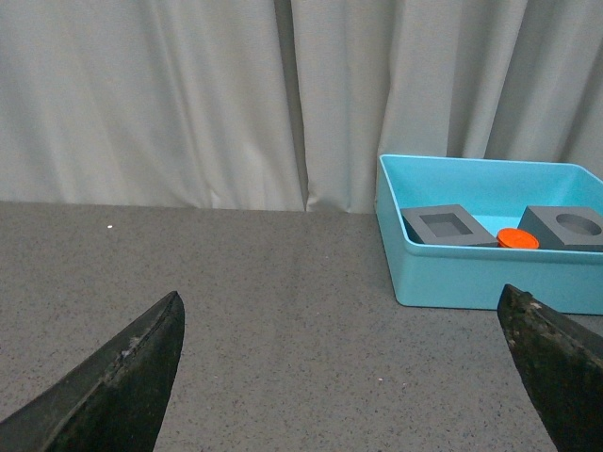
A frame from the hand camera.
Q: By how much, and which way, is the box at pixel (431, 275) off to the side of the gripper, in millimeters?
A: 138 millimeters to the right
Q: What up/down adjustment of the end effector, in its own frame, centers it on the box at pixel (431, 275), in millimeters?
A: 188 millimeters down
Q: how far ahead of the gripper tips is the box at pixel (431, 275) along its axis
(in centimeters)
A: about 26.4 centimeters
